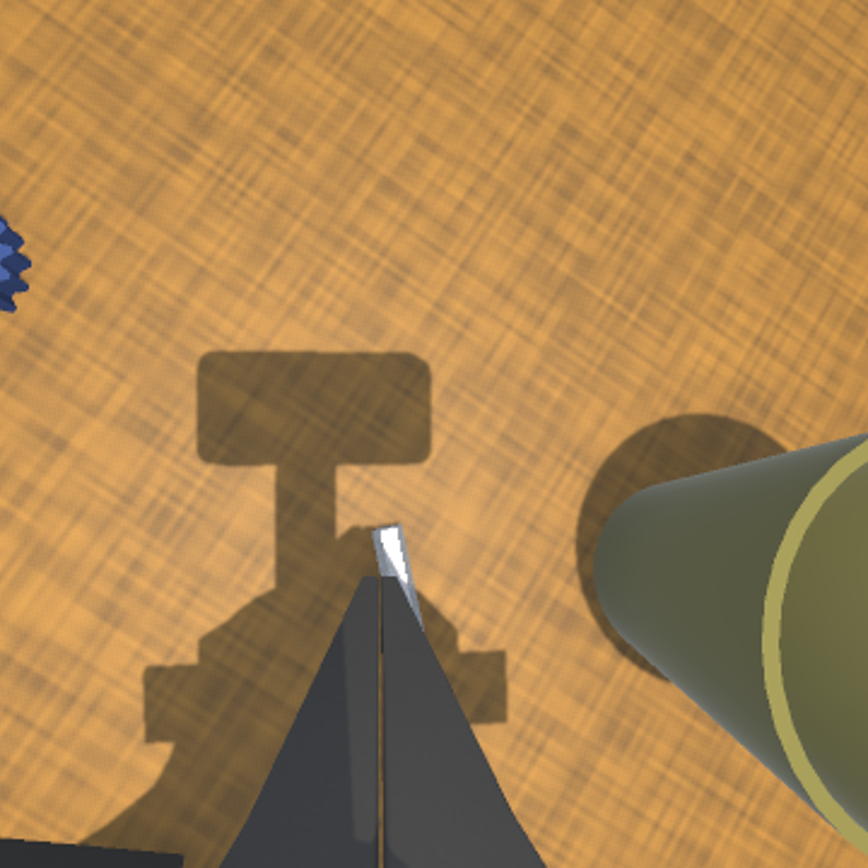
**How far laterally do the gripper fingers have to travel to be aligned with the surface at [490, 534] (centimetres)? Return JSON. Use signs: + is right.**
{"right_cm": 3.4}

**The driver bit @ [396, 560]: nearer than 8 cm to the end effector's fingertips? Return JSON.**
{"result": true}

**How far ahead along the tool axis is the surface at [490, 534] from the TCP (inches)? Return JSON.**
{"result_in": 2.4}

